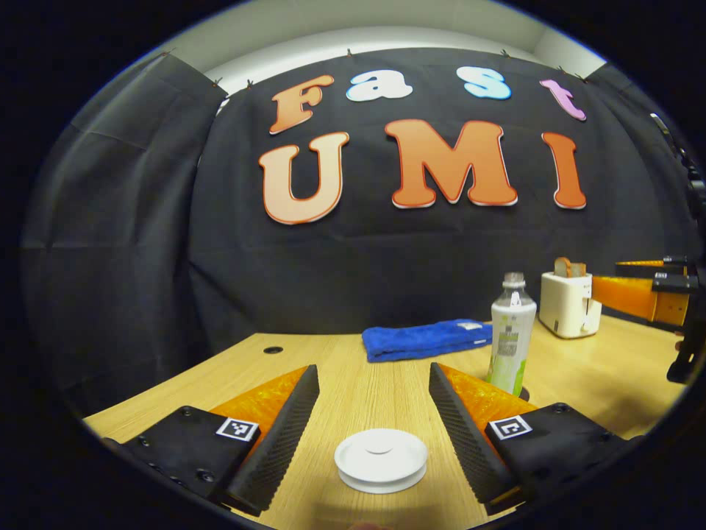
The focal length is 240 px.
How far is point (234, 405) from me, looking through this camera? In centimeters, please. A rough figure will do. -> 9 cm.
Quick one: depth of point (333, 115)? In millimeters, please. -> 672 mm.
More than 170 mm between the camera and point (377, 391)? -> Yes.
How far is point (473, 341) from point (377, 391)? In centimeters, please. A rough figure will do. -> 28 cm.
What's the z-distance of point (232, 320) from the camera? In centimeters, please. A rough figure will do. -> 78 cm.
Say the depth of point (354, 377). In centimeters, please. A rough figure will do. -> 44 cm.
